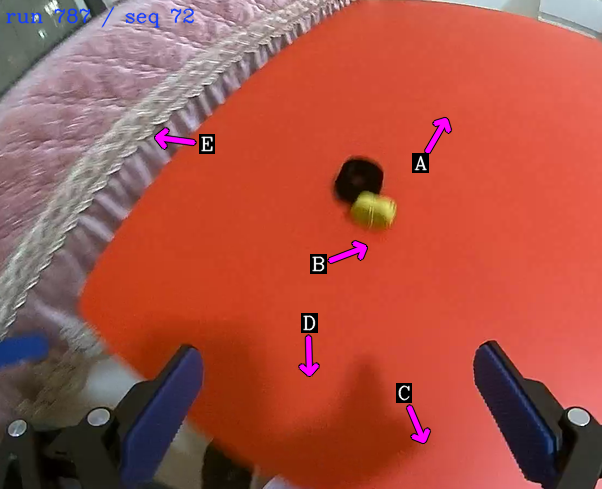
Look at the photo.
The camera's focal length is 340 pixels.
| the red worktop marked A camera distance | 11 in. |
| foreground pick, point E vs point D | Point D. |
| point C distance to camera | 6 in. |
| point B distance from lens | 9 in. |
